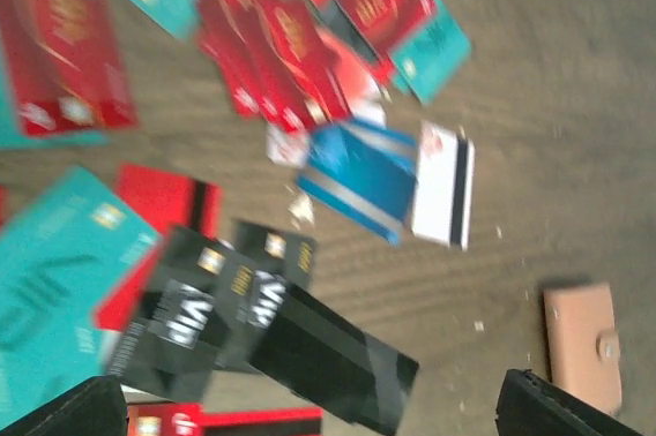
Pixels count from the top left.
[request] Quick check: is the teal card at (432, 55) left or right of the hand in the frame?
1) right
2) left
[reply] 1
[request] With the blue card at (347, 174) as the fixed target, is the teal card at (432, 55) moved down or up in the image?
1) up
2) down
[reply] 2
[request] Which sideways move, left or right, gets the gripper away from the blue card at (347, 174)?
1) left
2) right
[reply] 1
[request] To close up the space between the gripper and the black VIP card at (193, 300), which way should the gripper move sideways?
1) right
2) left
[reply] 2
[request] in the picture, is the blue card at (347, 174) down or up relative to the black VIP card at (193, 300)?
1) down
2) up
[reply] 2
